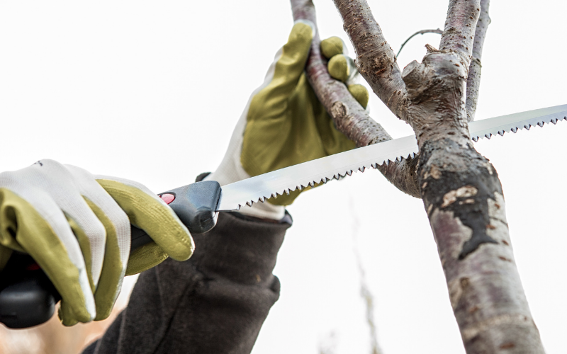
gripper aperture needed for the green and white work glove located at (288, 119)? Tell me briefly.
4.4 inches or so.
